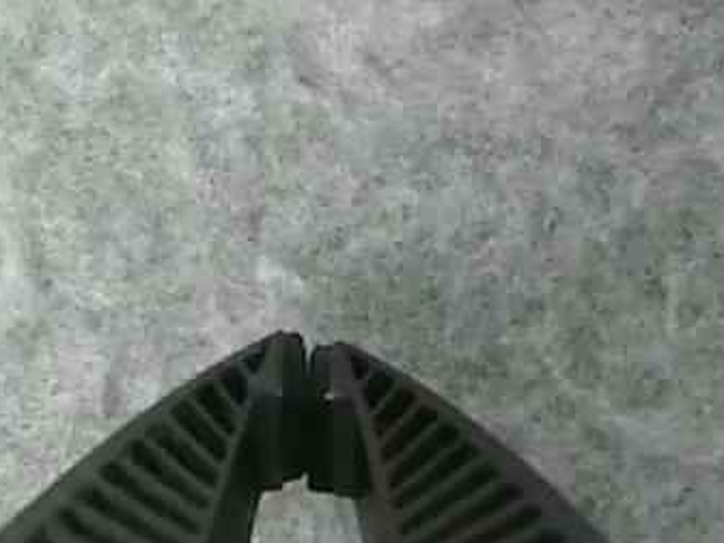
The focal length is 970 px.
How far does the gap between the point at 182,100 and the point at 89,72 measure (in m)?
0.01

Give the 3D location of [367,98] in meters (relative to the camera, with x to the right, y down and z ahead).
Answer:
(0.001, -0.025, 0.139)

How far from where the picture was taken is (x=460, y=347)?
0.14m

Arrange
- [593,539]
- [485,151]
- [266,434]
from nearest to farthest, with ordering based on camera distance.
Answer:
[593,539], [266,434], [485,151]

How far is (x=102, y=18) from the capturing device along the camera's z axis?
0.472 feet

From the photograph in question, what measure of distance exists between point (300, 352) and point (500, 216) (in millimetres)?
34

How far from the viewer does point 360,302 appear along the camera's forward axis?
137 millimetres

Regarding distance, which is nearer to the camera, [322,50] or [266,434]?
[266,434]

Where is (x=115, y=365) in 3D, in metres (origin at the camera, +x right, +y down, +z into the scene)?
(-0.035, 0.013, 0.141)

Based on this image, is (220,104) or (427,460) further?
(220,104)

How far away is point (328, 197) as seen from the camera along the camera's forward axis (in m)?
0.14

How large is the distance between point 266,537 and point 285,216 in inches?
1.75

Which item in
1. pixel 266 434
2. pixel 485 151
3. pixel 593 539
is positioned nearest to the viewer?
pixel 593 539

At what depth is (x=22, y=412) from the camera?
0.467ft

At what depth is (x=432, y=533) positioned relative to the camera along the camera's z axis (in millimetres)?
95

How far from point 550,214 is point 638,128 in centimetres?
1.7

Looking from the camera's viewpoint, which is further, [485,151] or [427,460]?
[485,151]

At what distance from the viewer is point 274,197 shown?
0.14 meters

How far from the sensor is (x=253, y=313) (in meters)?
0.14

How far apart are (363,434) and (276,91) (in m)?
0.06

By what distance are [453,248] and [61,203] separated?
0.06m

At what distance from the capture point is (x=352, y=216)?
0.453 feet

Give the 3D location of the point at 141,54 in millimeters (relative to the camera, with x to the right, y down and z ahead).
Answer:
(-33, -32, 143)
